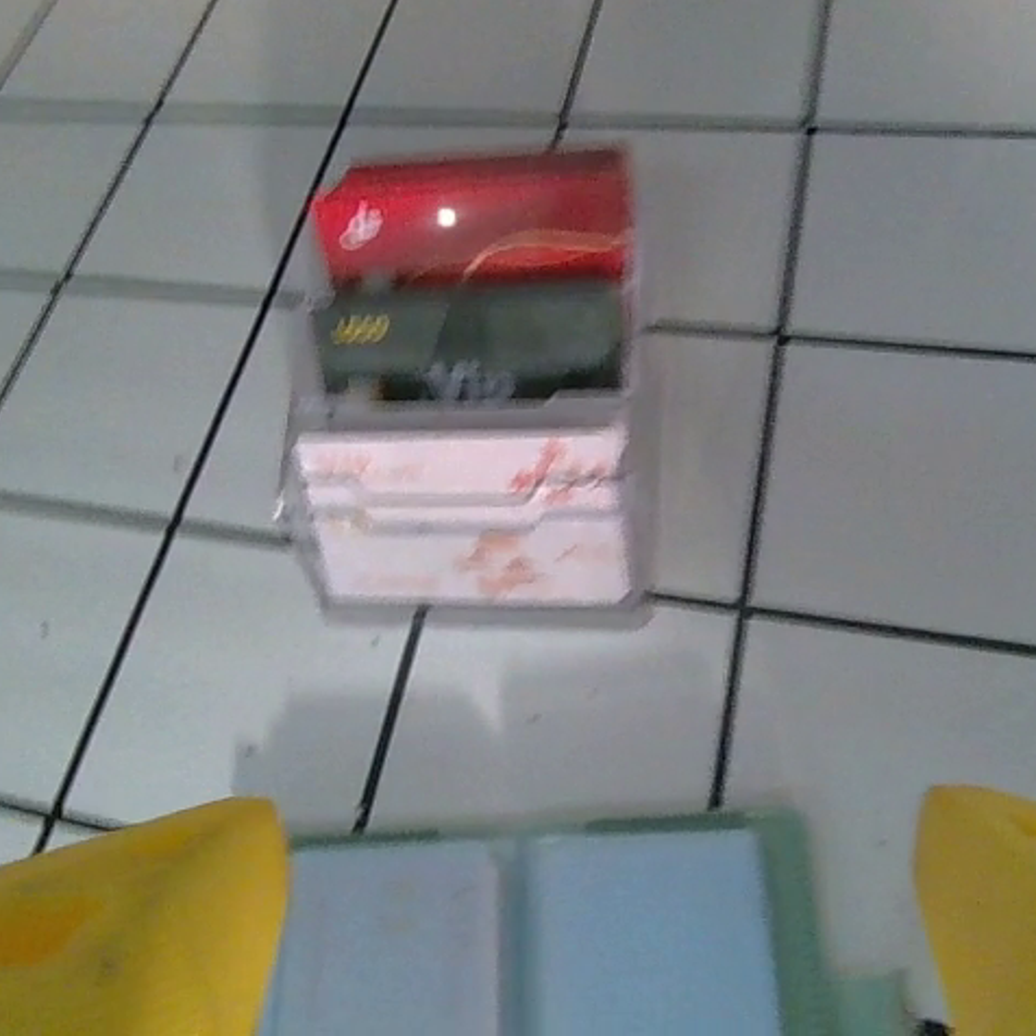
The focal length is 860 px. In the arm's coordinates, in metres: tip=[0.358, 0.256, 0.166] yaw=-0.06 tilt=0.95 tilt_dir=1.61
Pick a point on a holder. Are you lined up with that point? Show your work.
Holder: pixel (634, 917)
Going straight down, the gripper lands at: (679, 913)
Gap right in the image ≈ -0.012 m
Gap up in the image ≈ -0.001 m
Image right, in the arm's axes = (cos(yaw), sin(yaw)) = (cos(-0.06), sin(-0.06)) = (0.998, -0.060)
Image up, in the arm's axes = (-sin(yaw), cos(yaw)) = (0.060, 0.998)
Move = gap right × image right + gap up × image up = -0.012 × (0.998, -0.060) + (-0.001) × (0.060, 0.998) = (-0.012, 0.000) m
Goal = tip + move = (0.358, 0.256) + (-0.012, 0.000) = (0.346, 0.256) m
Length of the move = √((-0.012)² + 0.000²) = 0.012 m
Lined up (within 0.02 m)? 0.012 < 0.02, so yes
